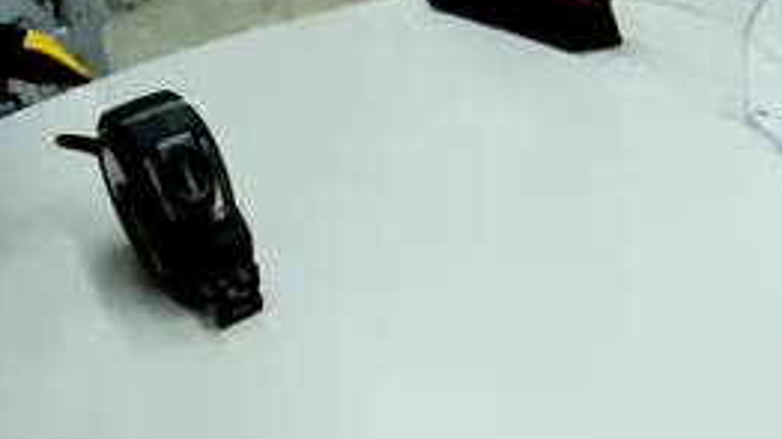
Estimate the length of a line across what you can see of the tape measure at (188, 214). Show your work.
Real span ≈ 11.3 cm
Opposite edges: (115, 109), (256, 313)
Apparent span = √((256 - 115)² + (313 - 109)²) = 248 px
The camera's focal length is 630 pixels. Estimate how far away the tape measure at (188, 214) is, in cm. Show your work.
Distance from the camera = focal length · real span / apparent span = 630 · 11.3 / 248 = 28.7 cm
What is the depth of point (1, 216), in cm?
38.9
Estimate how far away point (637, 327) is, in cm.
24.9
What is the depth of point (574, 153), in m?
0.371
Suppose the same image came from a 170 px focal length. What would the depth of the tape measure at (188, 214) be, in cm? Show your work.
Distance from the camera = focal length · real span / apparent span = 170 · 11.3 / 248 = 7.7 cm
